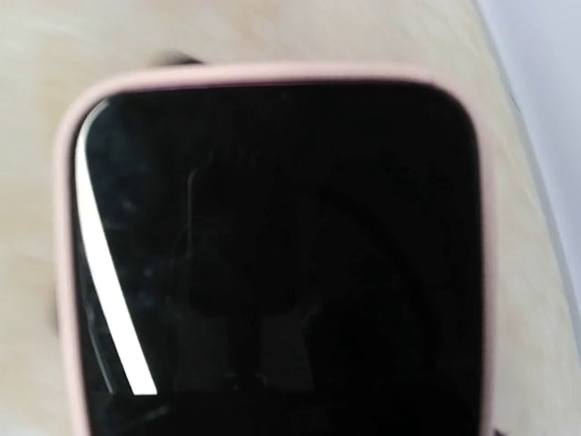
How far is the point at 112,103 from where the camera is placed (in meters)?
0.072

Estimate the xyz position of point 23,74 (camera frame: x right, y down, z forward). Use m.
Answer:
(-0.123, -0.068, 0.195)

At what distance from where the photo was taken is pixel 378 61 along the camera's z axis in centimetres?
29.4

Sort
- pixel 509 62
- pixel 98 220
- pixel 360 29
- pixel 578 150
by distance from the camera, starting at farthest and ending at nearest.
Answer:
1. pixel 509 62
2. pixel 578 150
3. pixel 360 29
4. pixel 98 220

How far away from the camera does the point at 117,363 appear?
0.232ft

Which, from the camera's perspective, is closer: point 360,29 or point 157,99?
point 157,99

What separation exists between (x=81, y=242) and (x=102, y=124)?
0.019 metres

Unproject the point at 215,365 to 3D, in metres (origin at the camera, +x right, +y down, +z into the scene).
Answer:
(-0.011, 0.023, 0.071)

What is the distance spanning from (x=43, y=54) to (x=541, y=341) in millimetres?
367

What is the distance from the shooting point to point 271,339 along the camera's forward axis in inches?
2.83

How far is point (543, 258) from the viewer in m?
0.330

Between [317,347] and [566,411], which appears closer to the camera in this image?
[317,347]

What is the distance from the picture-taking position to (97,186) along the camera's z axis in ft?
0.234

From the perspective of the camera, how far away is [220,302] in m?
0.072

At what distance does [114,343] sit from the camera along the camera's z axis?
7.1cm

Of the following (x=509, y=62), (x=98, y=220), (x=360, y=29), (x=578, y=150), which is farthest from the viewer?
(x=509, y=62)

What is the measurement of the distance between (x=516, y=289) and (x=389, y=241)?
28.1 centimetres

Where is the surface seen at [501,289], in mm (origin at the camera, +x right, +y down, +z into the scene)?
(149, 49, 301)

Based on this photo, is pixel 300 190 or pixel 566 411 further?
pixel 566 411

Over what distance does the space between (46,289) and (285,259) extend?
15.1cm

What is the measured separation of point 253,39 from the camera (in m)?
0.255
